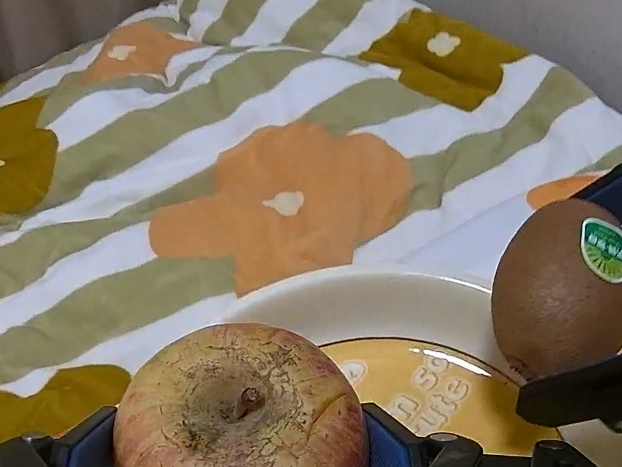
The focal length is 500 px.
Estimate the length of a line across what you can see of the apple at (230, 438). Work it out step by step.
Real size ≈ 6.4 cm
Edge pixels: (113, 438), (367, 438)
Size in pixels = 367 − 113 = 254 px
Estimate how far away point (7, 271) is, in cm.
57.0
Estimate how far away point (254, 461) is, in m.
0.11
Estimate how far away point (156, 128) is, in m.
0.60
